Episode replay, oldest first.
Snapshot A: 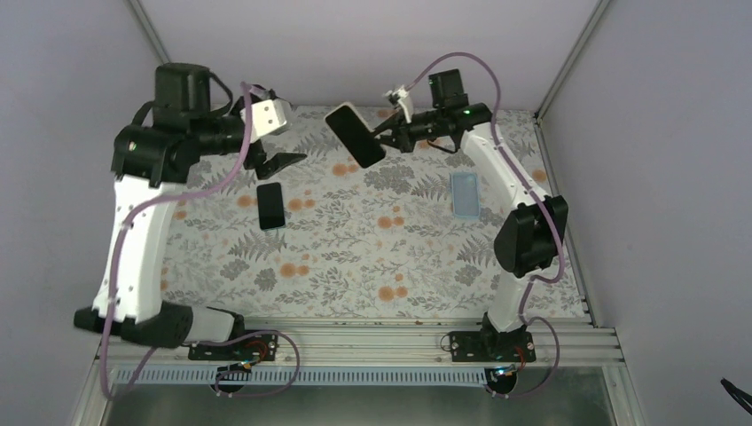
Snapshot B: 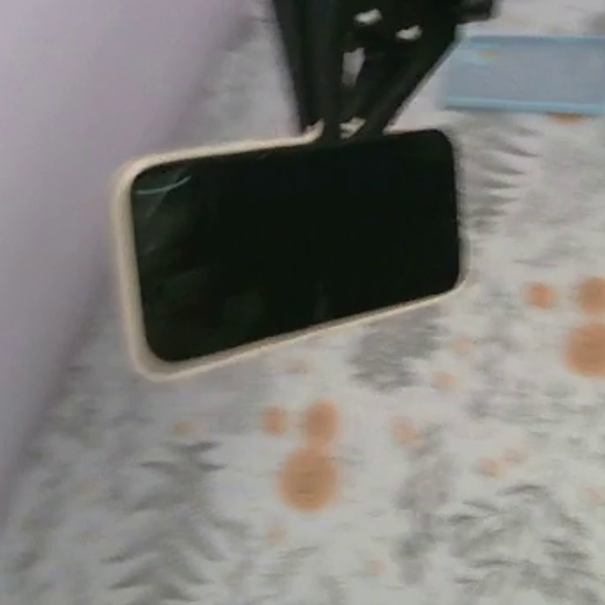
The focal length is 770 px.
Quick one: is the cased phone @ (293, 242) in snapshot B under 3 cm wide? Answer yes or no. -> no
